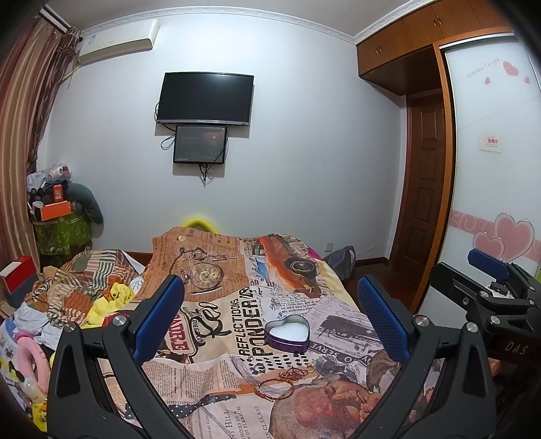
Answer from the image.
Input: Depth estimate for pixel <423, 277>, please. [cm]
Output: 104.6
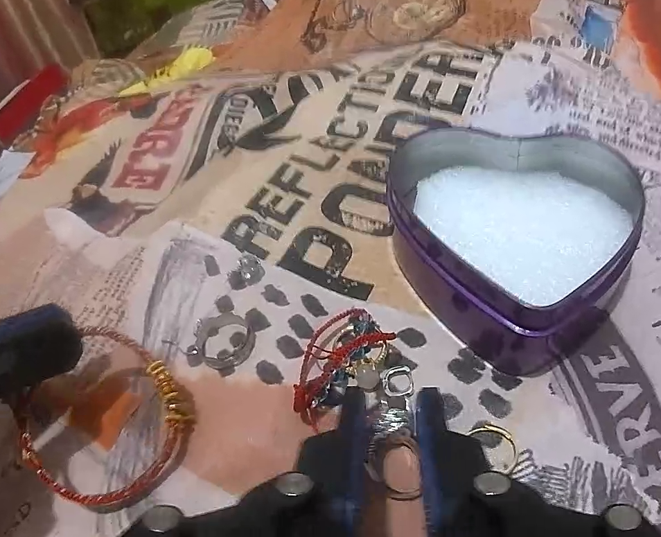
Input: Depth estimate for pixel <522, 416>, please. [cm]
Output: 11.5
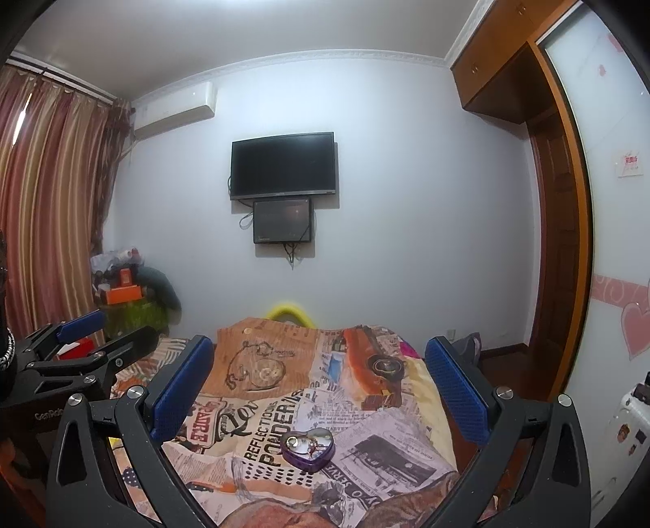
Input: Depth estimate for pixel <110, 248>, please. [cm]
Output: 176.7
